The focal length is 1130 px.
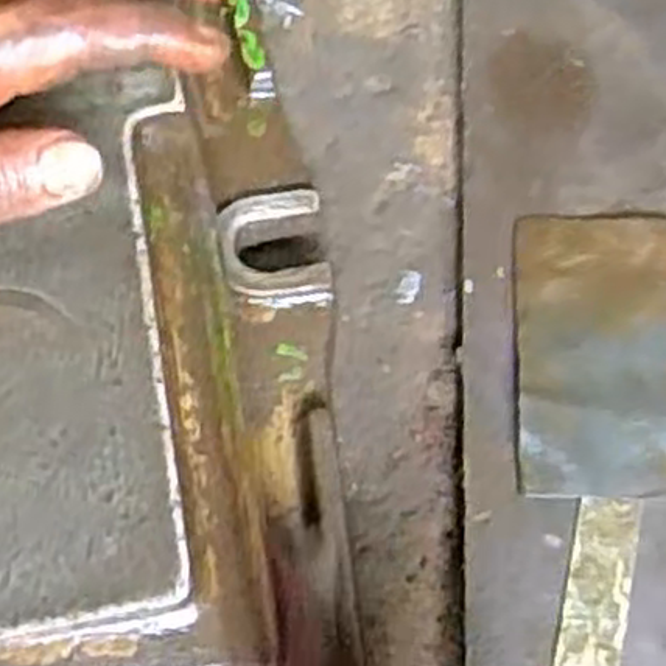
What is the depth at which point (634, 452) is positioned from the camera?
0.425 metres

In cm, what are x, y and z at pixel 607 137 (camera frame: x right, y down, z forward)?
(11.5, -8.2, 47.4)

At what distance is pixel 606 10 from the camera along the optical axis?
0.495m

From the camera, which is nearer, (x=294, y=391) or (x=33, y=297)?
(x=33, y=297)

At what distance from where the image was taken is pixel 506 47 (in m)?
0.489

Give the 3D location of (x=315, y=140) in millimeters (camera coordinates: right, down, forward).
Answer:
(-8, -83, 495)

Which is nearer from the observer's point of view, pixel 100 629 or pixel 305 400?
pixel 100 629

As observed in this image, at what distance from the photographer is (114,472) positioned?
30.7cm

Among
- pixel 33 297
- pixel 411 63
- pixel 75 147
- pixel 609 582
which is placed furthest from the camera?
pixel 411 63

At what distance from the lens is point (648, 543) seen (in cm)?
41.6

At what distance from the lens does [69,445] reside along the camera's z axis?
31.0cm

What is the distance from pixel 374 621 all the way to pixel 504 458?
0.261 ft

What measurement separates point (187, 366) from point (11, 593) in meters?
0.079

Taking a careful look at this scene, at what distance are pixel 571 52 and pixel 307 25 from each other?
117mm

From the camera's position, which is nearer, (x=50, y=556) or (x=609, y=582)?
(x=50, y=556)

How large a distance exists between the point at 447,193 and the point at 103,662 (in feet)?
0.849

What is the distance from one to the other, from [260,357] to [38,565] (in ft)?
0.487

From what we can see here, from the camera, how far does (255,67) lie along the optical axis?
1.524 ft

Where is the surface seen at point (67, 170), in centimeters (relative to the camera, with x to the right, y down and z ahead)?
(-6.7, -4.1, 29.2)

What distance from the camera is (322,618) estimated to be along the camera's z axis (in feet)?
1.195

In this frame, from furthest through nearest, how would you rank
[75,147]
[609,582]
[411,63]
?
[411,63] → [609,582] → [75,147]

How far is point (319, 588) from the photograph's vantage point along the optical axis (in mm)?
371

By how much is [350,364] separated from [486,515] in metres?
0.082
